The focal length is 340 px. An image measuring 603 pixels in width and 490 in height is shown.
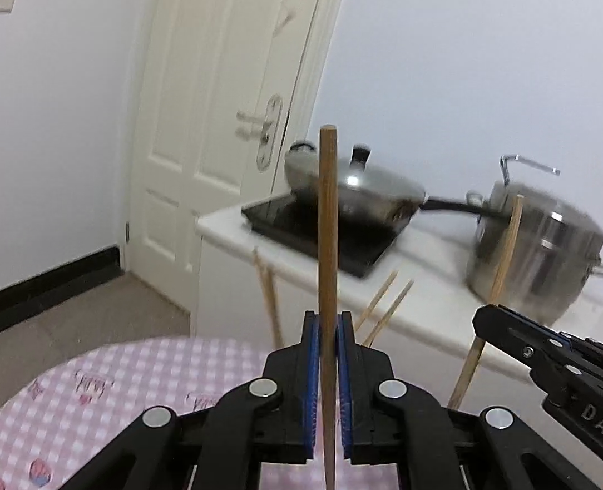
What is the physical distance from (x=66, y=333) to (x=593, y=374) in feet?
5.253

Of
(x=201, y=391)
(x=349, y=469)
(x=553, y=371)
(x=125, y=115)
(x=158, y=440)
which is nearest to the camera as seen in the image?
(x=158, y=440)

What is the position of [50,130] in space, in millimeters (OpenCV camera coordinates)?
(-1072, -468, 1113)

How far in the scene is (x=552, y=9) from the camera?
569 mm

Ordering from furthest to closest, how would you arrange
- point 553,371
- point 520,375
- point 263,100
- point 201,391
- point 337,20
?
point 263,100
point 337,20
point 520,375
point 201,391
point 553,371

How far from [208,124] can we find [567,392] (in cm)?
129.9

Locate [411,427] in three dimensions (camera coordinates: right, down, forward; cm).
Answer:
(2.3, 4.0, 6.4)

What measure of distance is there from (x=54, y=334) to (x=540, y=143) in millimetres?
1848

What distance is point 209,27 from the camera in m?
1.082

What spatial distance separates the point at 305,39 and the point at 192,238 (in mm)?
899

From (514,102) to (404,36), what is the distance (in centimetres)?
35.1

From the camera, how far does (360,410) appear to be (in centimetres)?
7.4

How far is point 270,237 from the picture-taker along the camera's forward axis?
0.671 m

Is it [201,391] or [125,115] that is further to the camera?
[125,115]

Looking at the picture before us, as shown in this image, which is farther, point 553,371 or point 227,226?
point 227,226

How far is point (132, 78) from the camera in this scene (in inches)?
51.86

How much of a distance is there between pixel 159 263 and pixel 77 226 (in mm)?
470

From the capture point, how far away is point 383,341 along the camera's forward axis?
539mm

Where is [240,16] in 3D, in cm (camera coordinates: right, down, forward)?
(-23.1, -80.1, 101.1)

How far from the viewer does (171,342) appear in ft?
1.490

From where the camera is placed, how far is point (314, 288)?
1.878ft

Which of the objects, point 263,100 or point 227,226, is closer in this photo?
point 227,226

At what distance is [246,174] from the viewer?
117.9cm
